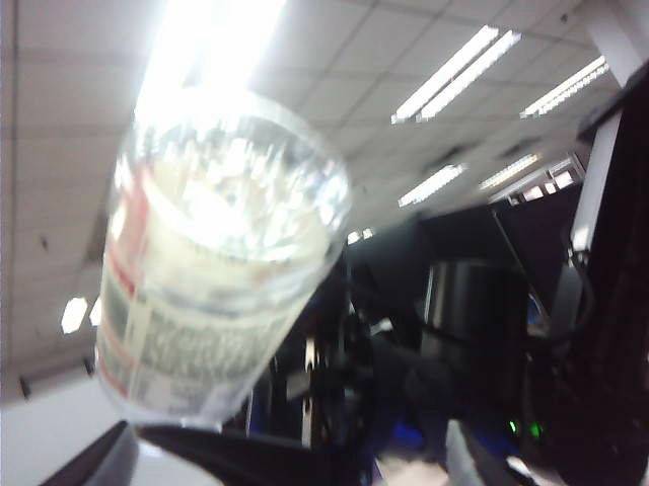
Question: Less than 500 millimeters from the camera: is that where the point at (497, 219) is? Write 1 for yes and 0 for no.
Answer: 0

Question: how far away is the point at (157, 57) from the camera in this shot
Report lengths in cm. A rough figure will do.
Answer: Roughly 194 centimeters.

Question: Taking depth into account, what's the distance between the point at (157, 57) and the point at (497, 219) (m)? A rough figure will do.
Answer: About 1.55 meters, straight-line.

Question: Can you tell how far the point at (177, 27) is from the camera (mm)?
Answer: I'd say 1839 millimeters.

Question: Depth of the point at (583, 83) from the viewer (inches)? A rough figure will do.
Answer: 160 inches from the camera.

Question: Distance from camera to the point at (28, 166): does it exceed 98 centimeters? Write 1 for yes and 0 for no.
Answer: 1

